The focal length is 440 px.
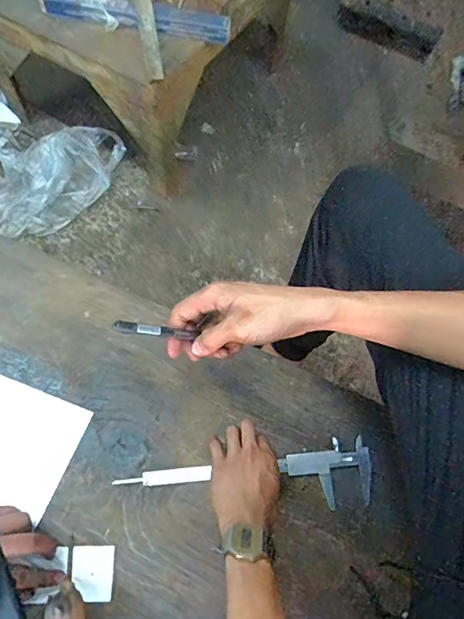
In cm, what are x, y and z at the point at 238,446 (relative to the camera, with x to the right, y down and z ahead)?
(0.7, 15.7, 50.0)

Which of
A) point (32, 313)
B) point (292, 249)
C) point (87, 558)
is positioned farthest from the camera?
point (292, 249)

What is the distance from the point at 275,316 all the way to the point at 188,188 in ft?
2.490

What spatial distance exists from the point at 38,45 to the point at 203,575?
3.235ft

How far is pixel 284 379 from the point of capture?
0.603 metres

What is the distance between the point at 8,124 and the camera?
1.117m

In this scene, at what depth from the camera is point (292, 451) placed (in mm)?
557

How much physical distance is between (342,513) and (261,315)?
0.305 m

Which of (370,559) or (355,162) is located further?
(355,162)

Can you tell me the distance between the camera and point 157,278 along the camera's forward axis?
38.58 inches

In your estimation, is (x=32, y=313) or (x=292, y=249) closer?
(x=32, y=313)

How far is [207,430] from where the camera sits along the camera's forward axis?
0.569 m

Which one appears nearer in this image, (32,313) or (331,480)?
(331,480)

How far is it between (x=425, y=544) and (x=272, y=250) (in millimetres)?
658

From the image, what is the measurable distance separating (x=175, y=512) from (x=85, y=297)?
32.1cm

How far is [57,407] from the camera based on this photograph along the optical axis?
1.880 ft

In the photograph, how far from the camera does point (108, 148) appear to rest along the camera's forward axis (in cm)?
108.8

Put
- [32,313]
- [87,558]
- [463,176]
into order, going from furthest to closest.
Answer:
[463,176] → [32,313] → [87,558]

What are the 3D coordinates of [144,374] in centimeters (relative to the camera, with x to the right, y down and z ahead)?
(-11.9, 8.9, 59.4)

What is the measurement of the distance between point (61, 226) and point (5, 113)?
38.2cm

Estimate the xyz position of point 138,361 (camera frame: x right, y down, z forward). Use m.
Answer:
(-0.128, 0.071, 0.599)

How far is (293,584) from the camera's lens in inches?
19.88

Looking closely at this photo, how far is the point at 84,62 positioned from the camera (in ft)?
2.772
